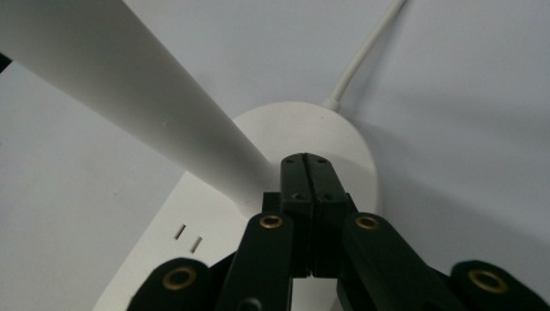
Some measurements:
Depth comparison of the surface at <362, 249> and the surface at <485, 140>: the farther is the surface at <485, 140>.
The distance between the lens and the stem at <130, 97> is 6 centimeters.
The depth of the surface at <36, 30> is 5 centimeters.
The surface at <139, 175> lies at roughly 21 centimeters from the camera.
